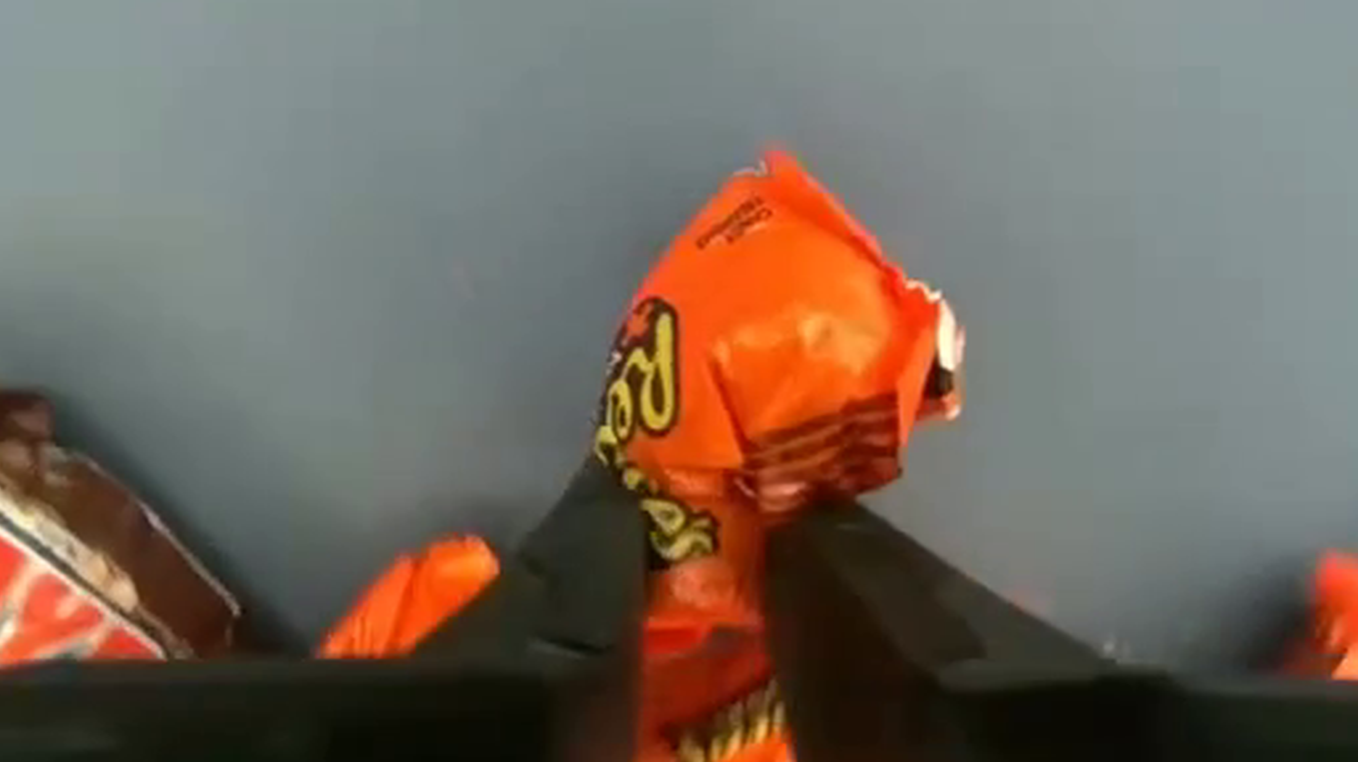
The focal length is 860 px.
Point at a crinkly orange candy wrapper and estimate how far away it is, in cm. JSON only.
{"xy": [790, 347], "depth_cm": 7.7}
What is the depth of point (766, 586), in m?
0.091
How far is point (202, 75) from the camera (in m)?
0.094
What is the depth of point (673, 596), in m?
0.087
